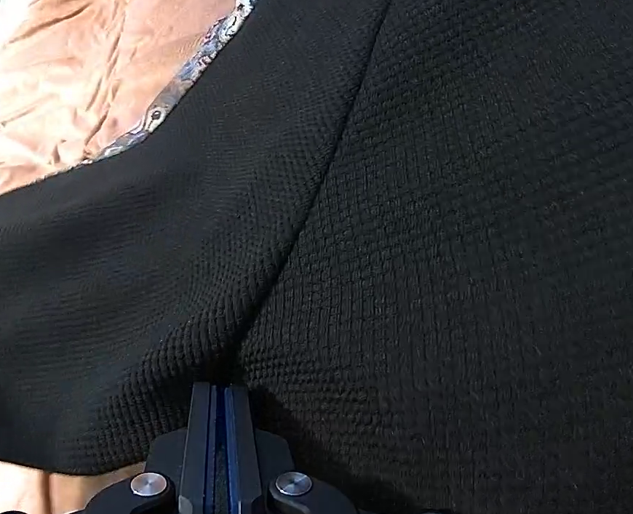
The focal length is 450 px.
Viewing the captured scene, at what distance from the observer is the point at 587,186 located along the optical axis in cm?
9.0

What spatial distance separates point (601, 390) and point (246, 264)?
106mm

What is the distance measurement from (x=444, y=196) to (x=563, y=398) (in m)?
0.056

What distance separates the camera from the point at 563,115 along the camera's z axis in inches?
3.79

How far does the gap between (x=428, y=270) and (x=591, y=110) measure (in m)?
0.057

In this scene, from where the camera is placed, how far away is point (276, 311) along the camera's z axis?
140mm

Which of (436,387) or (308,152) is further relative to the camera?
(308,152)

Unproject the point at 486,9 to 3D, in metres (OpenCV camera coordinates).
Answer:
(0.051, -0.069, 0.113)

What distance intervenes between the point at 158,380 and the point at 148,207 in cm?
7.1

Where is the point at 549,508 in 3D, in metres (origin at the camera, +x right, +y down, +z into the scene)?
(0.050, 0.048, 0.076)

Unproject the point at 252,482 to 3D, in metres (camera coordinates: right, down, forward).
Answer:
(-0.012, 0.046, 0.086)

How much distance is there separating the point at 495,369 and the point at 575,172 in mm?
47

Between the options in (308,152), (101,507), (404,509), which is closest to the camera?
(101,507)

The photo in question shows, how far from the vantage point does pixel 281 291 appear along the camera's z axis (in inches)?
5.55

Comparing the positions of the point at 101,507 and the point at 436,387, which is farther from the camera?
the point at 436,387

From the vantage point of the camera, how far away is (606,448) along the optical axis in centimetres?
7.2

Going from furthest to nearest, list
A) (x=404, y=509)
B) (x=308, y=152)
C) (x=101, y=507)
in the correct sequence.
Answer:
(x=308, y=152) > (x=404, y=509) > (x=101, y=507)

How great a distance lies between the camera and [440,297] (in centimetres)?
10.9

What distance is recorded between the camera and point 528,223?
9.8cm

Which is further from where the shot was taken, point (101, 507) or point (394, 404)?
point (394, 404)

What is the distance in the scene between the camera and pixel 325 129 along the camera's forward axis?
0.472 feet

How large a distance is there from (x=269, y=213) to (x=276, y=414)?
62mm

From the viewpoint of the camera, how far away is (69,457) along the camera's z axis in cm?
13.0
